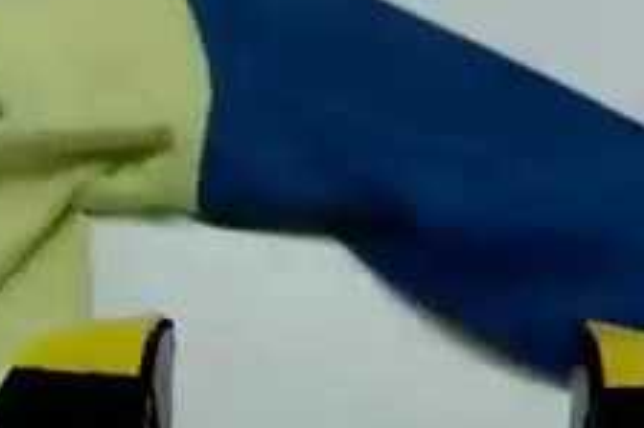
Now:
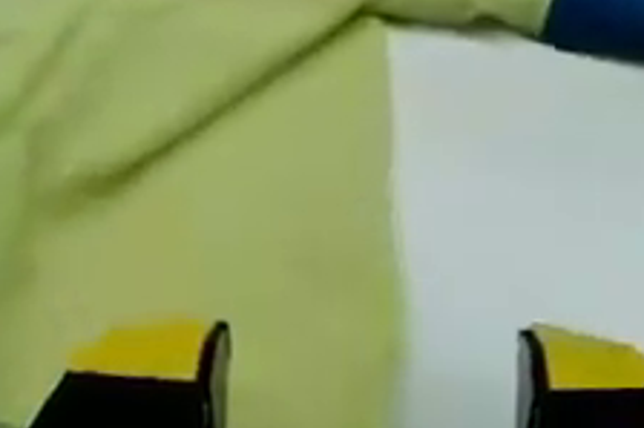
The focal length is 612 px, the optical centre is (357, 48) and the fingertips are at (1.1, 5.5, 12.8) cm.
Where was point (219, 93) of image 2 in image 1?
out of view
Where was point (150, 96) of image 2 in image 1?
out of view
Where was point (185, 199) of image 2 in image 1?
out of view
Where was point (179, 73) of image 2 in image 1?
out of view
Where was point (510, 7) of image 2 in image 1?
[172, 196]
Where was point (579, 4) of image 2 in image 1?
[226, 187]
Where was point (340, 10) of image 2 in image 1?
[54, 209]
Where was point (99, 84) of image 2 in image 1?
out of view
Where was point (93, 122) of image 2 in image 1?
out of view
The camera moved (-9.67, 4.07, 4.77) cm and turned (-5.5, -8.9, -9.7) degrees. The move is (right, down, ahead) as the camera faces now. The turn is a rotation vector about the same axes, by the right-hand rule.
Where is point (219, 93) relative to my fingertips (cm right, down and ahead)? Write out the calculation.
Same point in image 1: out of view, so can't triangulate
Depth by eye: about 20.2 cm
Right of the camera = (x - centre x) * depth / focal length = (219 - 357) * 20.2 / 612 = -4.6 cm
Down from the camera = (y - centre y) * depth / focal length = (93 - 48) * 20.2 / 612 = 1.5 cm
From the fingertips = (right, down, depth) - fingertips = (-4.6, 1.5, 20.2) - (1.1, 5.5, 12.8) = (-5.7, -4.0, 7.4) cm
Is that point where the fingertips would close? no
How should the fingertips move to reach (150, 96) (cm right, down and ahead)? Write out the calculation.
Same point in image 1: out of view, so can't triangulate
Depth by eye: about 20.0 cm
Right of the camera: about -7.1 cm
Down from the camera: about 1.6 cm
From the fingertips = (right, down, depth) - fingertips = (-7.1, 1.6, 20.0) - (1.1, 5.5, 12.8) = (-8.2, -3.9, 7.2) cm
Is that point where the fingertips would close? no
